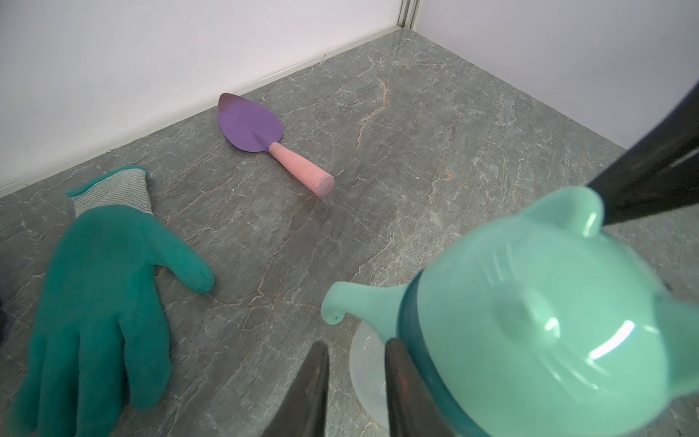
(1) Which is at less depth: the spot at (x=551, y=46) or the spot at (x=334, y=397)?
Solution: the spot at (x=334, y=397)
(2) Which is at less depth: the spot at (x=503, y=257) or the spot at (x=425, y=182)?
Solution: the spot at (x=503, y=257)
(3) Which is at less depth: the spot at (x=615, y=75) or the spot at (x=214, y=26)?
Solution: the spot at (x=214, y=26)
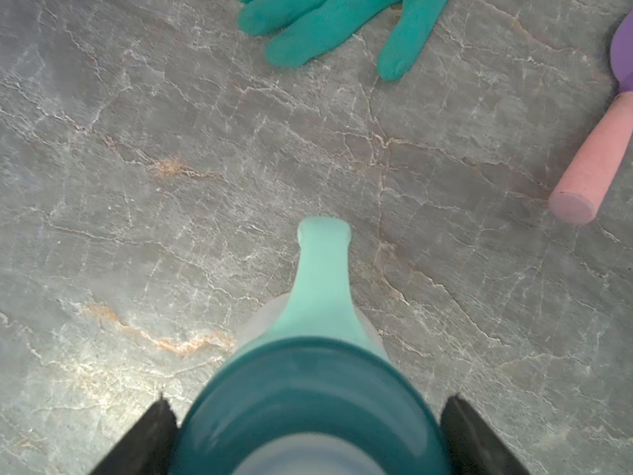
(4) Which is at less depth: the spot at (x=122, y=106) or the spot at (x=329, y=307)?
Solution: the spot at (x=329, y=307)
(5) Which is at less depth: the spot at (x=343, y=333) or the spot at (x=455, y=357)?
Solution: the spot at (x=343, y=333)
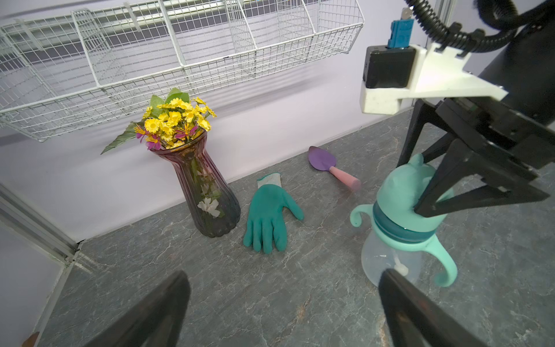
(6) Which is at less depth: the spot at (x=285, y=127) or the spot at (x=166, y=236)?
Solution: the spot at (x=166, y=236)
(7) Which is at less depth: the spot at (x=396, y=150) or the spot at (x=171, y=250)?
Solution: the spot at (x=171, y=250)
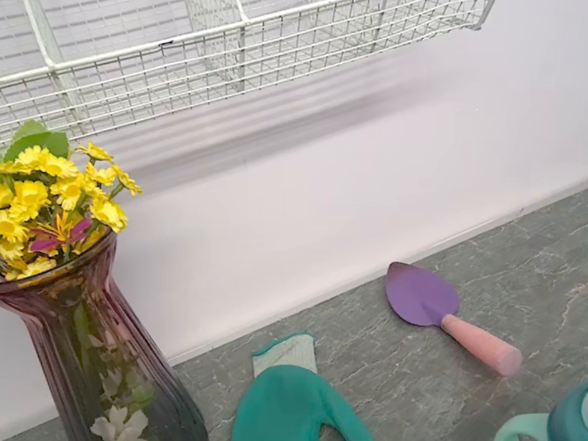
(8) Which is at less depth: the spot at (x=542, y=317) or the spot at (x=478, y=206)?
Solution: the spot at (x=542, y=317)
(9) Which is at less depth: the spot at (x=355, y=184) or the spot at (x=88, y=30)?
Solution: the spot at (x=88, y=30)
